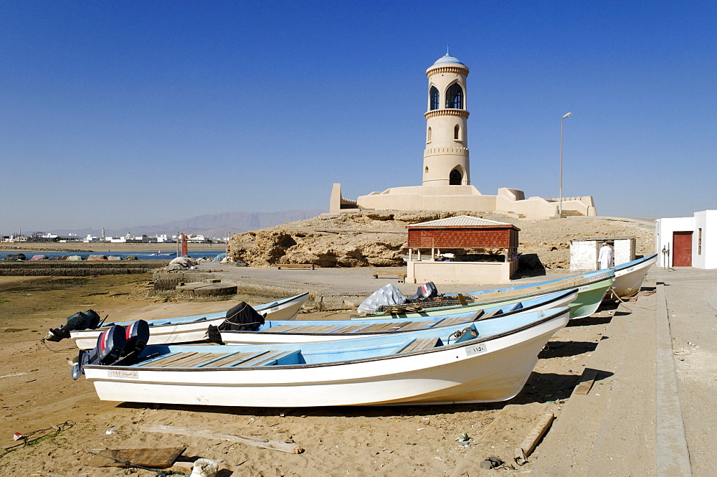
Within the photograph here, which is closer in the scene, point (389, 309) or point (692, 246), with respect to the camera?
point (389, 309)

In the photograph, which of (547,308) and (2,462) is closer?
(2,462)

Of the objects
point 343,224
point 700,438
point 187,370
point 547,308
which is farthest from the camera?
point 343,224

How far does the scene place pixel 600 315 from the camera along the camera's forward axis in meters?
12.0

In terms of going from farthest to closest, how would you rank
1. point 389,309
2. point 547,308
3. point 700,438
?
point 389,309 > point 547,308 > point 700,438

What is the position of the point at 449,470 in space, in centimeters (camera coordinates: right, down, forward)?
(96, 243, 479)

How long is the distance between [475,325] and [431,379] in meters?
1.79

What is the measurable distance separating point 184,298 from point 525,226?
19700 millimetres

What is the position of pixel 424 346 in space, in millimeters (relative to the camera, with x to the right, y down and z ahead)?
(927, 1529, 6434)

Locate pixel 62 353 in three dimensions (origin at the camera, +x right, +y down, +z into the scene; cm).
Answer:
(-716, 279, 1102)

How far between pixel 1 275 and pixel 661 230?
49.0 metres

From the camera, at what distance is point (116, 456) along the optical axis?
546 cm

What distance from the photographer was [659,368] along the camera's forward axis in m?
5.97

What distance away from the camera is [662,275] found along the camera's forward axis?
1786 cm

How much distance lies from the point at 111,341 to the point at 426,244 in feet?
45.6

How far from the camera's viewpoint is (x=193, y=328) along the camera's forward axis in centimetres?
1106

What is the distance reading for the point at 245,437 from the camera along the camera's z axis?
5.93m

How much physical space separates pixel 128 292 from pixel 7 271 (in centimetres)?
2391

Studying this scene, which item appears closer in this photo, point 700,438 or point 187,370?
point 700,438

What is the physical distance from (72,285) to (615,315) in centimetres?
3277

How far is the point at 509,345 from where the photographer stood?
5.70 m

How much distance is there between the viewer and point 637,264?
40.7 ft

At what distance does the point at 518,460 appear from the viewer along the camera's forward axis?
4.62 metres
